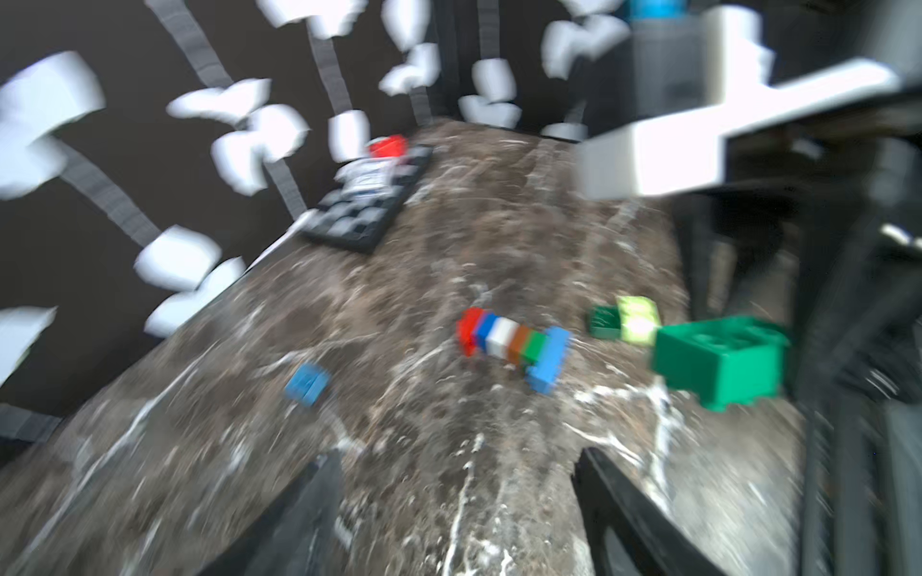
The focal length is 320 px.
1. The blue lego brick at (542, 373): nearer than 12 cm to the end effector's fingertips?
No
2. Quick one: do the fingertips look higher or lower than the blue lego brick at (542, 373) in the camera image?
Lower
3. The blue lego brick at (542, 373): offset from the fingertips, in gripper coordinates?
9.3 cm to the right, then 14.3 cm down, then 19.4 cm forward
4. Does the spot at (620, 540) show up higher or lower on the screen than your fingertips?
Lower
